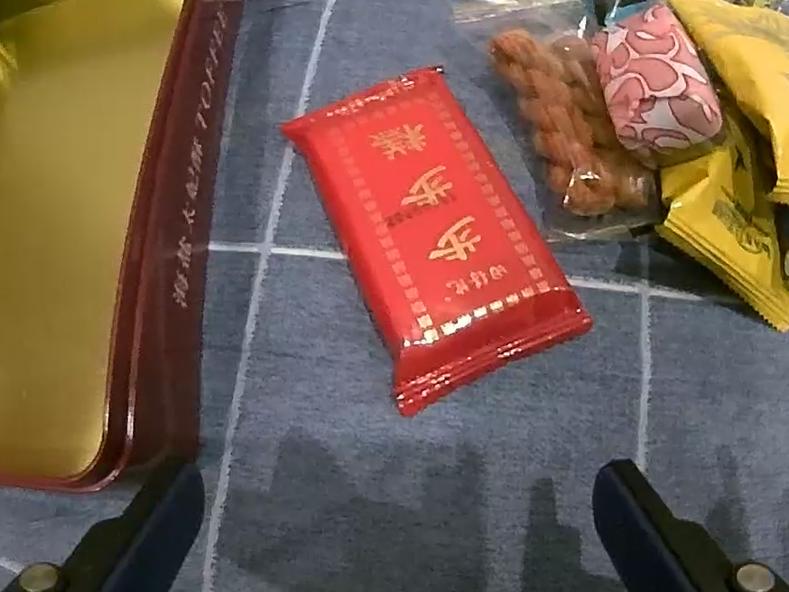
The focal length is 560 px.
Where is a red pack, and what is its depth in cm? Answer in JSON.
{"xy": [463, 287], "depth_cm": 15.9}
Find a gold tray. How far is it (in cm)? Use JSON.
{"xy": [2, 320], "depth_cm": 17.5}
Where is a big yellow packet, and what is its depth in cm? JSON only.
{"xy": [719, 222], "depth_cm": 14.7}
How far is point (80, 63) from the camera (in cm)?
21.0
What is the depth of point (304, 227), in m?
0.18
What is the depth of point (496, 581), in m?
0.14
